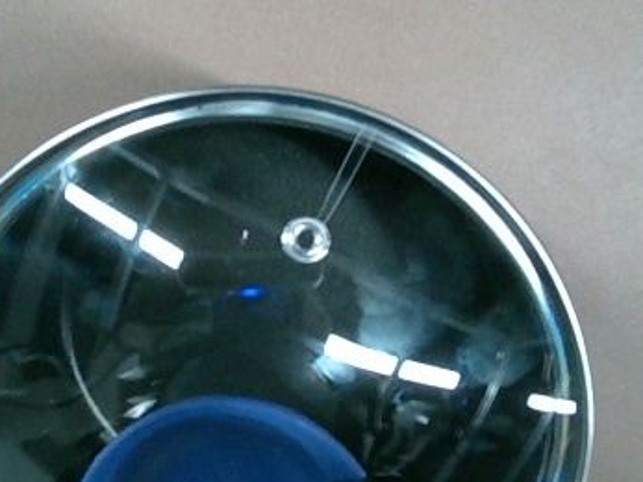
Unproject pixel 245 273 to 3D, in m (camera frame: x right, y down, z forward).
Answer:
(-0.019, 0.008, 0.178)

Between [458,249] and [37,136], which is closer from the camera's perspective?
[458,249]

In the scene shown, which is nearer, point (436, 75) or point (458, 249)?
point (458, 249)

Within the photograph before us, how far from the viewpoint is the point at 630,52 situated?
24.6 centimetres

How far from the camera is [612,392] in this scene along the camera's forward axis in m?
0.269

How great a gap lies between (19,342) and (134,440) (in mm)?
62

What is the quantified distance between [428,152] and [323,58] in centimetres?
8.9

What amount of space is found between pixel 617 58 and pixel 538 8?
32mm

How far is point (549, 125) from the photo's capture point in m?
0.250

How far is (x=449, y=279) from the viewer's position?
7.02 inches

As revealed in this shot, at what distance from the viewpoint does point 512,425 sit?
18.0cm

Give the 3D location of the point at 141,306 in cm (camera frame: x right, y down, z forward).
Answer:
(-4.5, 1.6, 17.6)

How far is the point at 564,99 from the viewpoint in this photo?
0.248m

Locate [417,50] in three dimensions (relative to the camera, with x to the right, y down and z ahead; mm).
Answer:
(32, -63, 243)

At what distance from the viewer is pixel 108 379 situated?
0.582 ft

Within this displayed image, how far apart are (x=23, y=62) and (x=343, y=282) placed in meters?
0.141

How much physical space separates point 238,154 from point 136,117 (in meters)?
0.026

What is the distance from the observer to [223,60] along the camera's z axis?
0.792 feet

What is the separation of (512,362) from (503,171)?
0.093 metres

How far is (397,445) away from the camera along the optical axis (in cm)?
18.5

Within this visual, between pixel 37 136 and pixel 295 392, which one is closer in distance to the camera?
pixel 295 392
